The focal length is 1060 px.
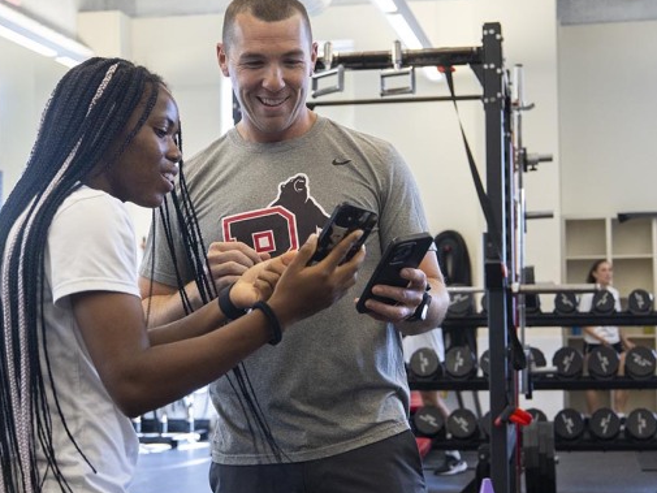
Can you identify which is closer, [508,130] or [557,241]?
[508,130]

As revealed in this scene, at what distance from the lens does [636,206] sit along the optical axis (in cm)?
985

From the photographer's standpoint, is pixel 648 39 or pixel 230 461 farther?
pixel 648 39

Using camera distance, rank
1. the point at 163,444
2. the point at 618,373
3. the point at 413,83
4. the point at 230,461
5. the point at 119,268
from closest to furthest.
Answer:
the point at 119,268 < the point at 230,461 < the point at 413,83 < the point at 618,373 < the point at 163,444

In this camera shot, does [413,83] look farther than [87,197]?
Yes

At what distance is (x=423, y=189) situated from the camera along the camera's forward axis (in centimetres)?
953

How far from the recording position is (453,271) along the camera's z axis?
30.0ft

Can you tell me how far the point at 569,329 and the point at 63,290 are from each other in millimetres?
8451

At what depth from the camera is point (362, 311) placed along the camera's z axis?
4.97 ft

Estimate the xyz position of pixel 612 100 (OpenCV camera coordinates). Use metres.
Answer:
(2.69, -1.38, 10.01)

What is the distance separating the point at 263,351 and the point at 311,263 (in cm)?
39

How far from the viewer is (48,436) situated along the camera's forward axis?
118 cm

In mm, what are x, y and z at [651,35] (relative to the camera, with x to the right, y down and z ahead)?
(3054, -1994, 9983)

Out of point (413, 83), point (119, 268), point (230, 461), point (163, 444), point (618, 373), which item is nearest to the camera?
point (119, 268)

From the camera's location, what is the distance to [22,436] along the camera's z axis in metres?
1.18

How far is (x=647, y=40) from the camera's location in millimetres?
9991

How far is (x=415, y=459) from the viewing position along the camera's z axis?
64.0 inches

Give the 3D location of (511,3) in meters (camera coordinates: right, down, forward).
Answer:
(1.61, -2.13, 9.30)

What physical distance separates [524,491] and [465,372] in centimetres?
70

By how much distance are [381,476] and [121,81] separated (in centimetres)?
69

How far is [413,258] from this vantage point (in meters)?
1.49

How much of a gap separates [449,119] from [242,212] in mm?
8129

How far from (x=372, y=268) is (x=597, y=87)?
8.91 metres
